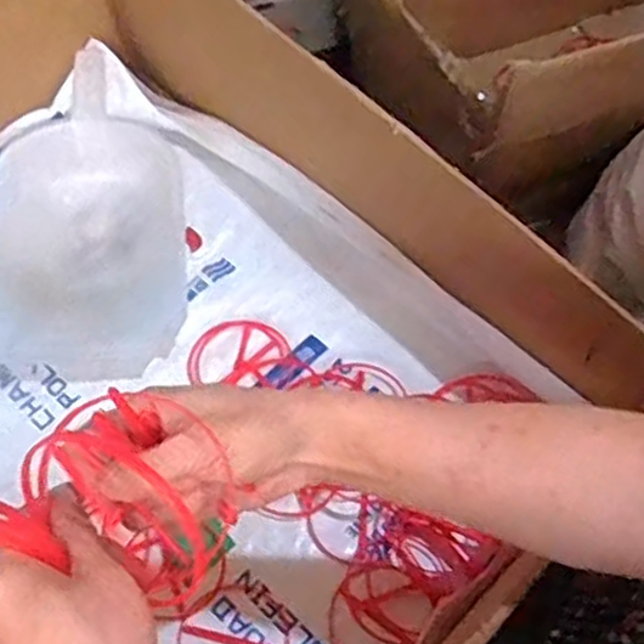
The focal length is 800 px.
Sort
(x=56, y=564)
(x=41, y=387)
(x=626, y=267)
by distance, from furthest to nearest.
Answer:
(x=626, y=267), (x=41, y=387), (x=56, y=564)

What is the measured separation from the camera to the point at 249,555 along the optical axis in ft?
2.015

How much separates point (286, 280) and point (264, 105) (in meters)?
0.147

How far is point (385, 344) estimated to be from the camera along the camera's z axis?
69.3cm

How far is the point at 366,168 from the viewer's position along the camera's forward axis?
2.154 feet

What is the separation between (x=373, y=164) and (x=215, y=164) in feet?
0.622

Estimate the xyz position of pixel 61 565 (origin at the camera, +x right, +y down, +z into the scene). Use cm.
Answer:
(-10.8, 10.1, 32.3)

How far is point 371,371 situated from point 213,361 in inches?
5.43

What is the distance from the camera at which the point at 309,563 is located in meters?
0.614

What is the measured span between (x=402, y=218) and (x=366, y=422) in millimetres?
309

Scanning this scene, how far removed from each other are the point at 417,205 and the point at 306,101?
0.403 feet

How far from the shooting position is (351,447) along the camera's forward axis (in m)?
0.381

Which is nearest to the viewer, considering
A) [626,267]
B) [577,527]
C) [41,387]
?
[577,527]

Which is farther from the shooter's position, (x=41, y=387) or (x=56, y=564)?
(x=41, y=387)

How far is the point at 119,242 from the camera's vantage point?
0.725 metres

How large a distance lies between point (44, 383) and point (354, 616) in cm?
32.1

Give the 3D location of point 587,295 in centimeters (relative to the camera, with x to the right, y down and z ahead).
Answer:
(17.9, -1.6, 54.3)

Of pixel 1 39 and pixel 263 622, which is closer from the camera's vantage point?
pixel 263 622

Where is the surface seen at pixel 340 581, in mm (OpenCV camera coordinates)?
(15, 204, 607)

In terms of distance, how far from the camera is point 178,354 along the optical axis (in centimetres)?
70.4

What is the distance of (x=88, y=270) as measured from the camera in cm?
71.0

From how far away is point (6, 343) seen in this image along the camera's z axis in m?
0.673

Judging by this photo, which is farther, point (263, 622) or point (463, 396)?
point (463, 396)
